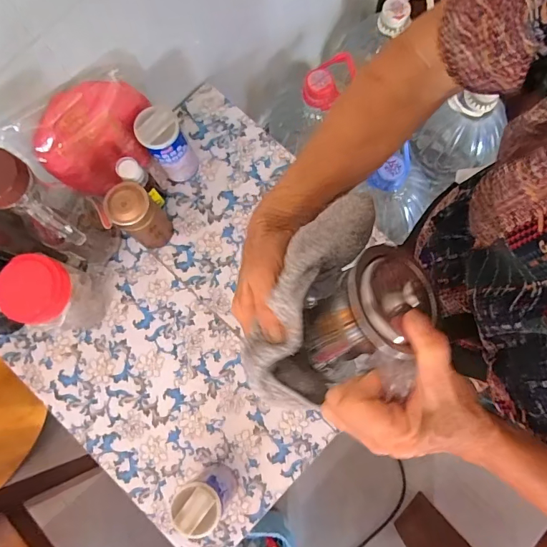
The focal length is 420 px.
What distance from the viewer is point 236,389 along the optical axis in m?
0.663

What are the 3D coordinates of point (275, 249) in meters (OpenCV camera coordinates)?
(0.003, -0.016, 0.319)

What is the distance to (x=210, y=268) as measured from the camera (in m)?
0.711

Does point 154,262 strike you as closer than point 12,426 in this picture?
Yes

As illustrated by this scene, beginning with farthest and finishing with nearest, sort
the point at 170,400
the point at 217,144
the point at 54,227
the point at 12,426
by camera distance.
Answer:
the point at 12,426
the point at 217,144
the point at 170,400
the point at 54,227

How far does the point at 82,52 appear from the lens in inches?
24.09

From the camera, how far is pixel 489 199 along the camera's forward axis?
293mm

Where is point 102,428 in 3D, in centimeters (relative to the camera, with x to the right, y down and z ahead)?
(-27.0, 25.1, 66.8)

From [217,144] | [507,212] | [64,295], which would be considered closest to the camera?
[507,212]

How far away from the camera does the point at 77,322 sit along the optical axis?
675 millimetres

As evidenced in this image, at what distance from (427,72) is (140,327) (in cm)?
56.1

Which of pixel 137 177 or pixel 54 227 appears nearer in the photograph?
pixel 54 227

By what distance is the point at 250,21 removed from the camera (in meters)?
0.793

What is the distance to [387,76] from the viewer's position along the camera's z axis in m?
0.320

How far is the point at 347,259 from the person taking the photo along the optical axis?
0.328 meters

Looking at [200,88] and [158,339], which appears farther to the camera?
[200,88]

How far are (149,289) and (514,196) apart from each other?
0.578m

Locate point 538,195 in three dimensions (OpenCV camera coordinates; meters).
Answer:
(0.166, -0.047, 0.252)

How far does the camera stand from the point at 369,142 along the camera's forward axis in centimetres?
34.1

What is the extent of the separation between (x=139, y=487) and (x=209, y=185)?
19.96 inches

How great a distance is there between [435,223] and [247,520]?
51.3 centimetres

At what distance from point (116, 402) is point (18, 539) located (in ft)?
1.329

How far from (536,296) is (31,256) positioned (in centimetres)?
60.1
